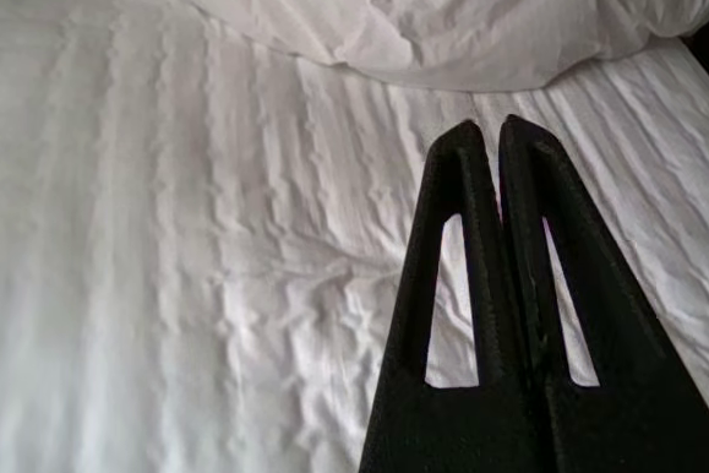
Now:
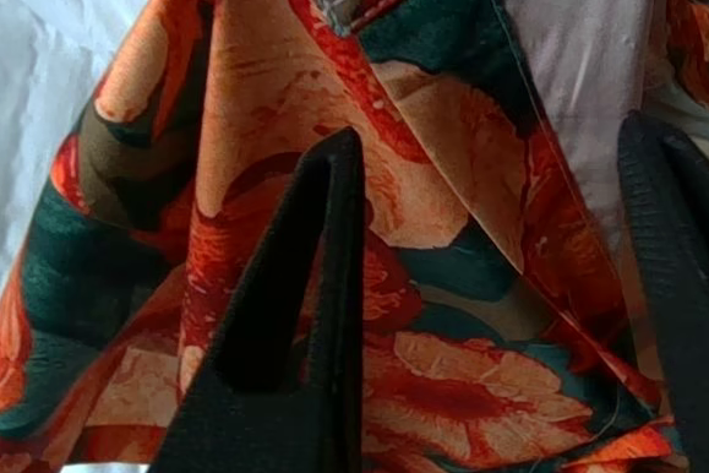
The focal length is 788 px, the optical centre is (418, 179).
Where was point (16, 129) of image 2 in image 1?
[204, 95]
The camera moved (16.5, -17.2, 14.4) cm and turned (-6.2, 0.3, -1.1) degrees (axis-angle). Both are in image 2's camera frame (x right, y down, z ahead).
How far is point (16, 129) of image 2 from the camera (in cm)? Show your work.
Same point in image 1: (204, 95)
Lens distortion: small
Without the rotation = (204, 95) rotated by (6.2, -0.3, 1.1) degrees = (198, 3)
Disparity in x = 198 - 16 = 182 px
Pixels from centre = 198 - 418 = -220 px
Depth = (focal length * move right - pixels from centre * move ahead) / disparity = (788 * 16.5 - (-220) * 14.4) / 182 = (13002 - (-3168)) / 182 = 16170 / 182 = 88.8 cm
